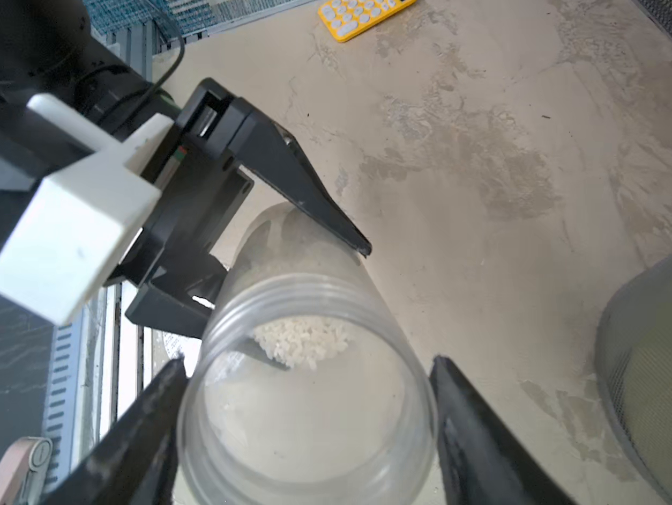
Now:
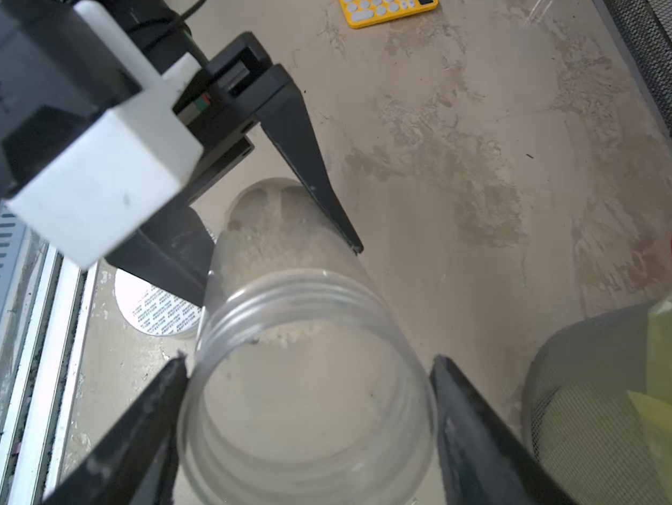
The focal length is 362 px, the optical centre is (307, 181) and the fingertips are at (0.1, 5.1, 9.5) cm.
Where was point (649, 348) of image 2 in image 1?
out of view
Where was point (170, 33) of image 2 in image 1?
[148, 101]
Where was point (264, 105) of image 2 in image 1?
[234, 139]
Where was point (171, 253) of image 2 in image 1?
[187, 300]
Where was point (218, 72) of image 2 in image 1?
[189, 121]
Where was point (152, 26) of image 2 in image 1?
[131, 100]
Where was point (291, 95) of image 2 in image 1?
[256, 122]
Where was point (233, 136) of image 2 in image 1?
[216, 175]
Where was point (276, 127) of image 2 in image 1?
[250, 156]
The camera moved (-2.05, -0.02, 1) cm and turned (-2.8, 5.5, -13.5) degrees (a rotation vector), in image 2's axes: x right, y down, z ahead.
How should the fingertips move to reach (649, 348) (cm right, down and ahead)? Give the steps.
Same point in image 1: out of view, so can't triangulate
Depth by eye ≈ 20.3 cm
Right of the camera ≈ 19.3 cm
Down from the camera ≈ 8.8 cm
From the fingertips = (right, down, depth) − fingertips = (19.3, 8.8, 20.3) − (0.1, 5.1, 9.5) = (19.2, 3.7, 10.8) cm
If I closed now, would that point be between the fingertips? no
